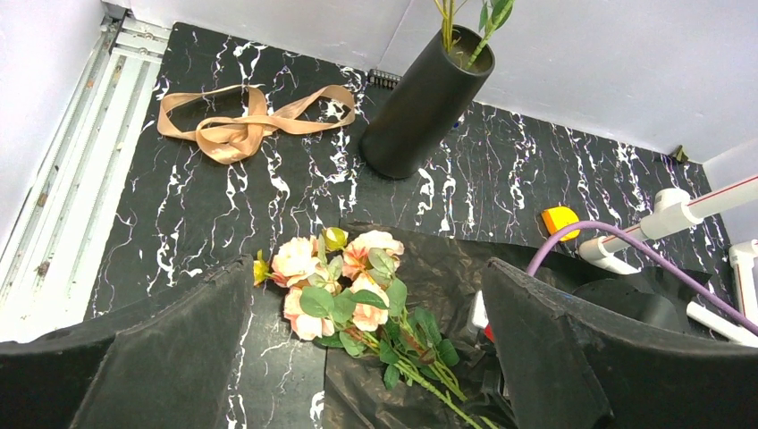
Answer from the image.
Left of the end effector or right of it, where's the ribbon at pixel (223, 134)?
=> Left!
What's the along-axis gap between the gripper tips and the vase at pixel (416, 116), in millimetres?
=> 306 millimetres from the fingertips.
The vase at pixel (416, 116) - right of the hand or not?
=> Yes.
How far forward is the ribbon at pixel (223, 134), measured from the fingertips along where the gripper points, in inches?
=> Around 12.6 inches to go.
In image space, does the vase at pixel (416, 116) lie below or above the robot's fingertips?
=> The vase at pixel (416, 116) appears above the robot's fingertips in the shot.
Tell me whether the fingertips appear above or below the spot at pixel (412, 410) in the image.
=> The fingertips appear above the spot at pixel (412, 410) in the image.
